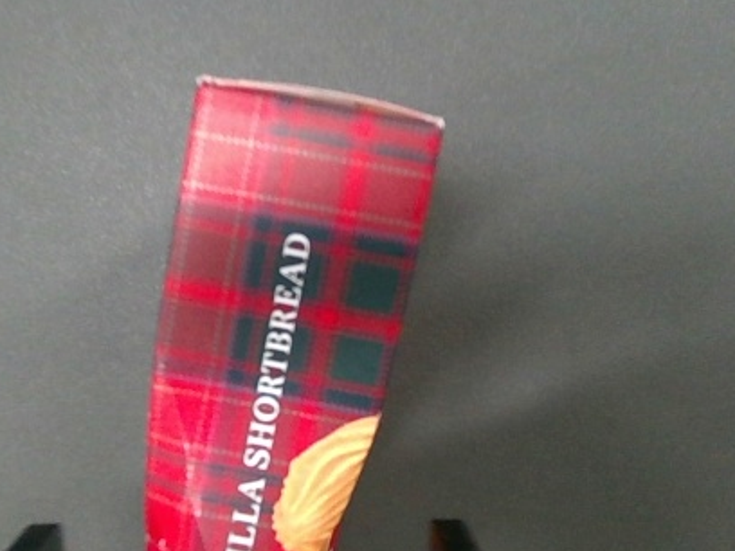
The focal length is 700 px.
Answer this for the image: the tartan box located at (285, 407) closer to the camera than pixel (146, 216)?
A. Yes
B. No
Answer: A. Yes
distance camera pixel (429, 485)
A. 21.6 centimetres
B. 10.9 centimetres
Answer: A. 21.6 centimetres
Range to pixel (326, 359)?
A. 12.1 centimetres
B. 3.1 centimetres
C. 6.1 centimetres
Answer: A. 12.1 centimetres
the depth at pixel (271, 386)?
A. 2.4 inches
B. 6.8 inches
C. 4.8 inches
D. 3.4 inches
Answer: C. 4.8 inches
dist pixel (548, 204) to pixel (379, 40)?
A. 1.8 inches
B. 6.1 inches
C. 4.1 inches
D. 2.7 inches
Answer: D. 2.7 inches
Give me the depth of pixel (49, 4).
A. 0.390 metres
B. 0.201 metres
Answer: B. 0.201 metres
